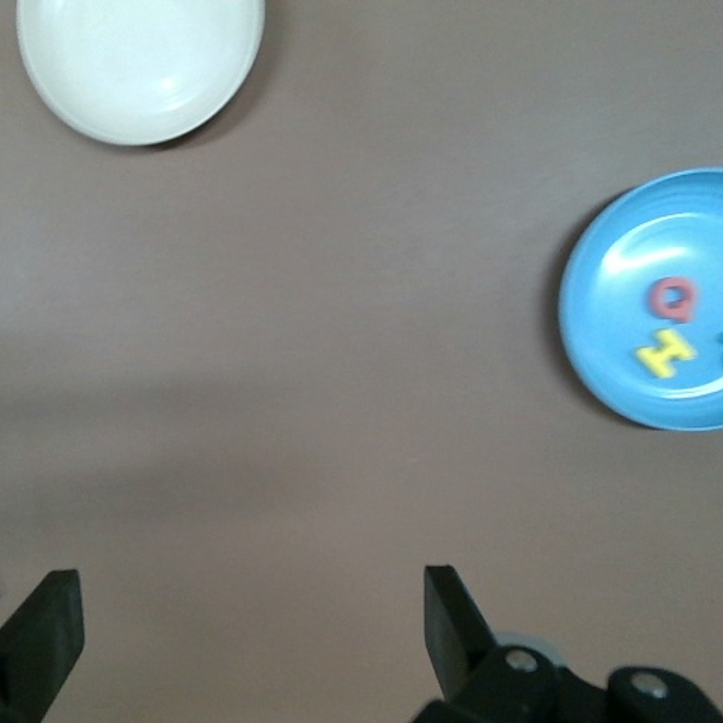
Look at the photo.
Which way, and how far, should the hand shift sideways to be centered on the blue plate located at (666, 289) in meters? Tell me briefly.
My estimate is 0.307 metres right.
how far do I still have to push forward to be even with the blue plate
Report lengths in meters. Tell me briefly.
Around 0.298 metres forward.
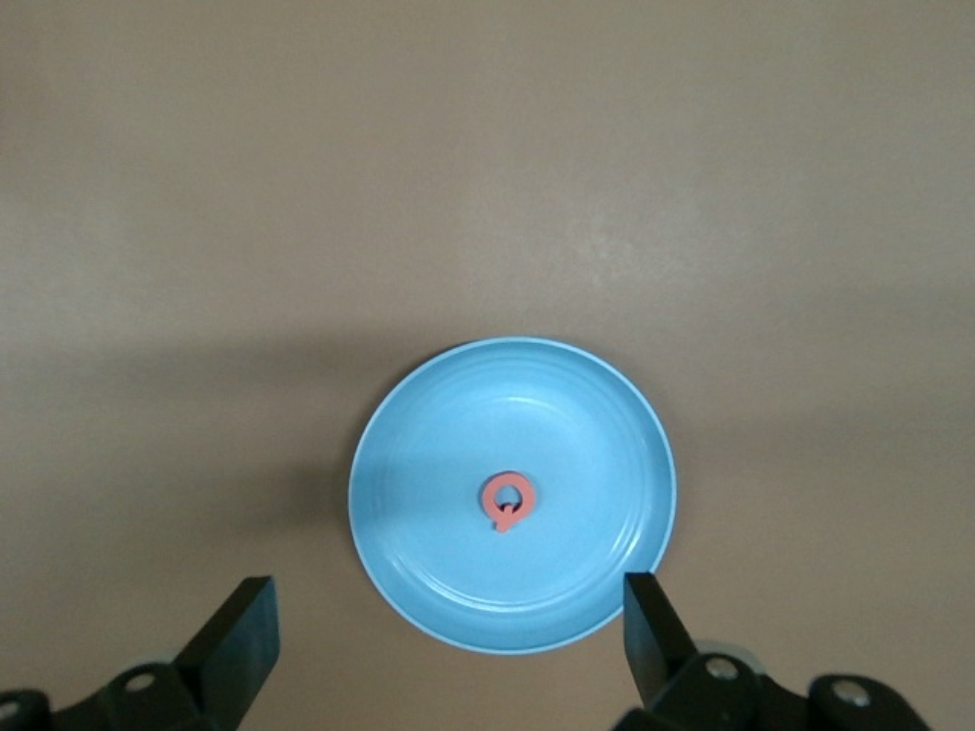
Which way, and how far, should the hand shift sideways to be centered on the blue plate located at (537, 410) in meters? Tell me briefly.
My estimate is 0.041 metres right.
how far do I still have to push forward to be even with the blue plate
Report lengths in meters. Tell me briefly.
Around 0.204 metres forward.
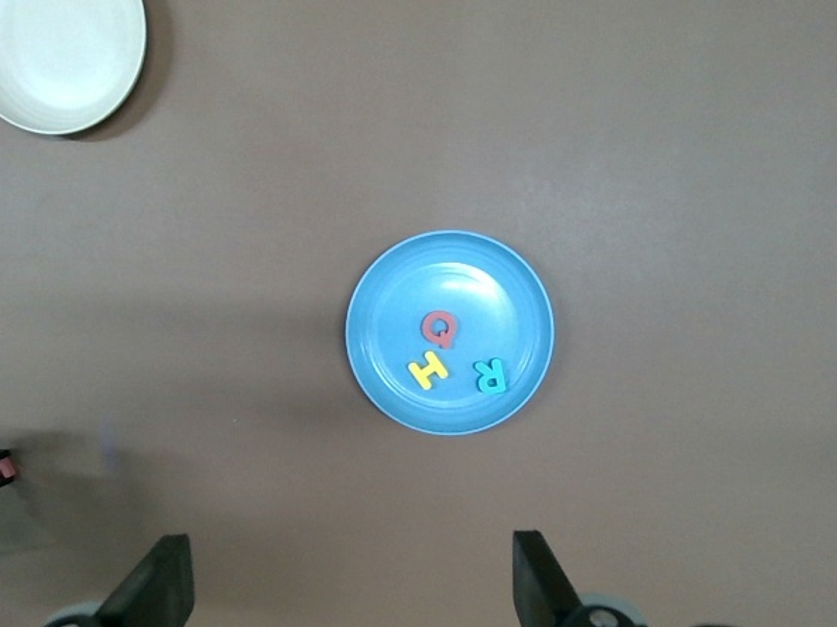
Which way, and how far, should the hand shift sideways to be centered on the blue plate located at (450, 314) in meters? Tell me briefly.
My estimate is 0.074 metres right.
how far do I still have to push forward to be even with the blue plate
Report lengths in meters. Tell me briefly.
Around 0.379 metres forward.
